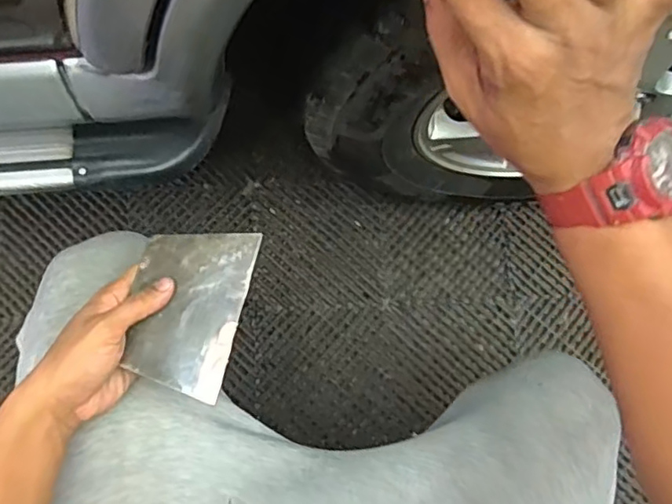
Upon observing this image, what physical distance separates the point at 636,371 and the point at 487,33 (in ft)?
0.643

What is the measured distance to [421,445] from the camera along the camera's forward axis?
586 mm

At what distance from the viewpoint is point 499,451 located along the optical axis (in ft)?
1.839

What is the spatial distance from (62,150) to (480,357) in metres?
0.639

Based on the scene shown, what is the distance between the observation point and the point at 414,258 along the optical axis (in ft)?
3.075

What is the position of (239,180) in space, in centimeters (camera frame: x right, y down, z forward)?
(-15.6, -11.6, 95.1)

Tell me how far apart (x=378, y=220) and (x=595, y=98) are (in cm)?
65.9

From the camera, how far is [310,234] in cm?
93.5

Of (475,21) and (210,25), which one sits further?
(210,25)

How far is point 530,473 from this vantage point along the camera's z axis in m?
0.547

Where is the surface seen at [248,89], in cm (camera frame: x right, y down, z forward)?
(-14.3, -26.5, 96.0)

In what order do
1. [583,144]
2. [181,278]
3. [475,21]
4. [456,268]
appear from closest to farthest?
[475,21]
[583,144]
[181,278]
[456,268]

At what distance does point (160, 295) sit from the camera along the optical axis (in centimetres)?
48.4

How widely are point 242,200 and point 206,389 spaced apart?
20.44 inches

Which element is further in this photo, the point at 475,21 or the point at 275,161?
the point at 275,161

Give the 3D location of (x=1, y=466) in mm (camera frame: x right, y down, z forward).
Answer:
(-241, 155, 425)

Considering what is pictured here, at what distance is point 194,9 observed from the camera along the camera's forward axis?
1.223 feet

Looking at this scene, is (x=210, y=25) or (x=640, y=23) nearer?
(x=640, y=23)

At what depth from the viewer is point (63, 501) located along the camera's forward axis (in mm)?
491

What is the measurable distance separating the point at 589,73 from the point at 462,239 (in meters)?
0.672

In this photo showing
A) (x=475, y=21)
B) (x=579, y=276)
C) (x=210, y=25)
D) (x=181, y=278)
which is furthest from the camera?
(x=181, y=278)

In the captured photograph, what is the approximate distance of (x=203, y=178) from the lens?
96.3 cm

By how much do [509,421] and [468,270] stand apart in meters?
0.379
